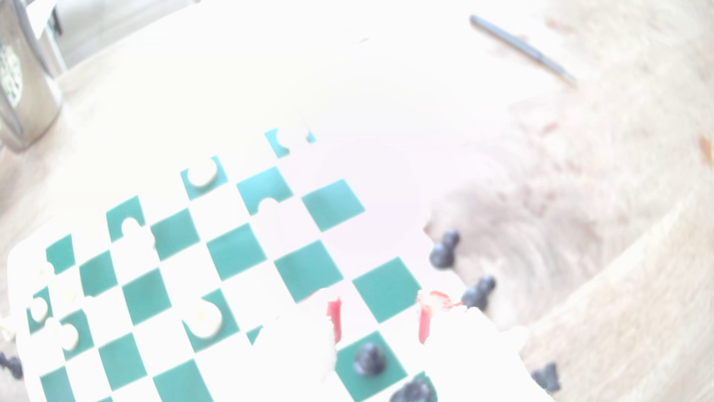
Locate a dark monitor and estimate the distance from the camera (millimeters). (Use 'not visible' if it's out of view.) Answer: not visible
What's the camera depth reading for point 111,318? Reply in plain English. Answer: It's about 249 mm away.
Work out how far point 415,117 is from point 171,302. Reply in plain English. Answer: It comes to 214 mm.
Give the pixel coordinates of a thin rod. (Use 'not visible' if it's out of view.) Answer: 522,46
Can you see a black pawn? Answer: yes
